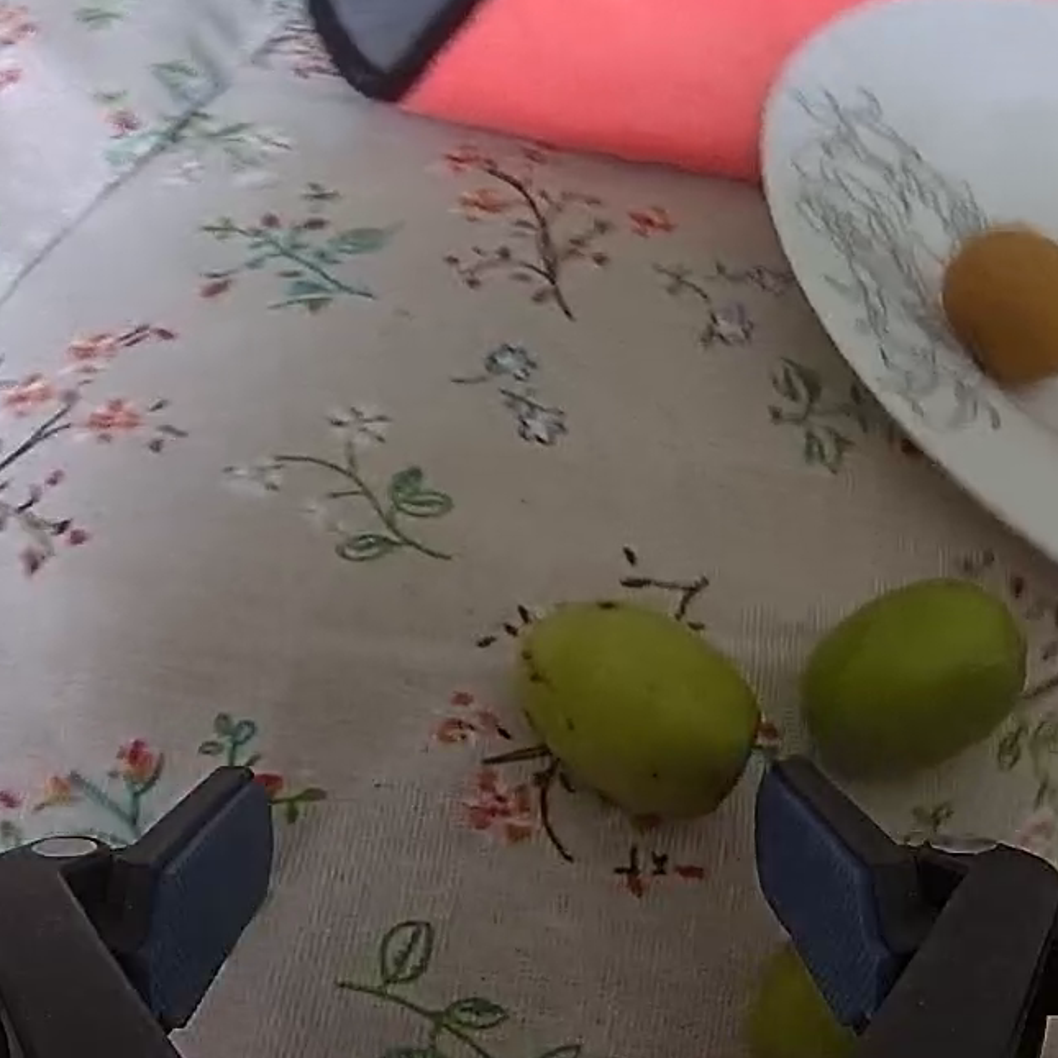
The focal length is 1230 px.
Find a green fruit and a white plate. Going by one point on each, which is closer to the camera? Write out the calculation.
Green fruit: pixel (648, 720), depth ≈ 16.5 cm
White plate: pixel (922, 120), depth ≈ 26.9 cm
Compare the depths: 16.5 < 26.9
Answer: green fruit
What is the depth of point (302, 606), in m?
0.194
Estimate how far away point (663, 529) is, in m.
0.208
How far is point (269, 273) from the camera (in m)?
0.244
